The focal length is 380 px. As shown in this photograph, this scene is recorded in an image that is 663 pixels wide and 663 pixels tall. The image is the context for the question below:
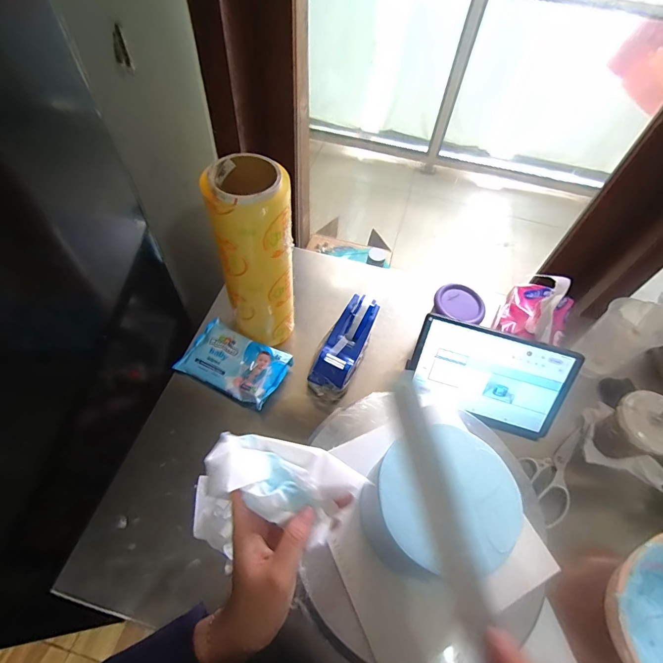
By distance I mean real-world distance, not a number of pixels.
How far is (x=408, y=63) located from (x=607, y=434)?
86.18 inches

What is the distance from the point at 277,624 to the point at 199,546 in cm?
29.9

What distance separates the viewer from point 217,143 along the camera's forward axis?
700mm

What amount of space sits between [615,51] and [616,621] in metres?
2.507

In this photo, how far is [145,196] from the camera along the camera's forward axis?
0.806 m

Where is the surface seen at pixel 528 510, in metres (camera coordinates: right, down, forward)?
(0.230, 0.209, 0.442)

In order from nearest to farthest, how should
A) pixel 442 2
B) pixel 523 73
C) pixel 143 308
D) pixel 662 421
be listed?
pixel 662 421 < pixel 143 308 < pixel 442 2 < pixel 523 73

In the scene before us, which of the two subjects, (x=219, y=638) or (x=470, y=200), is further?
(x=470, y=200)

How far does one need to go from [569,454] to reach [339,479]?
0.493 metres

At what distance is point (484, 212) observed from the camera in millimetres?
2175

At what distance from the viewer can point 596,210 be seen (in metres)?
0.737

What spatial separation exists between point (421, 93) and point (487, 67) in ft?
1.213

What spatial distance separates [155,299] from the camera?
46.42 inches

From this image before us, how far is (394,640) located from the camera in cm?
36.2

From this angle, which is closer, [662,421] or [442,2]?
[662,421]

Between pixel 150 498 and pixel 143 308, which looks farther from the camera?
pixel 143 308

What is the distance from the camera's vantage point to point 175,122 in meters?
0.752

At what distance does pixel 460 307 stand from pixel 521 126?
86.07 inches

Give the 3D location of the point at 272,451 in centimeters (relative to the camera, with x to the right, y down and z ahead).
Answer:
(-4.9, 9.9, 31.3)

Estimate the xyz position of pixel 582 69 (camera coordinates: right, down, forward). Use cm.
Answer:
(132.3, -138.3, 199.6)

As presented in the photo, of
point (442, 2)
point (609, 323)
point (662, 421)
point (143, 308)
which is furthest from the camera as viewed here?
point (442, 2)

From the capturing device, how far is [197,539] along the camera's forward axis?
51.1 cm

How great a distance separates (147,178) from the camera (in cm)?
78.2
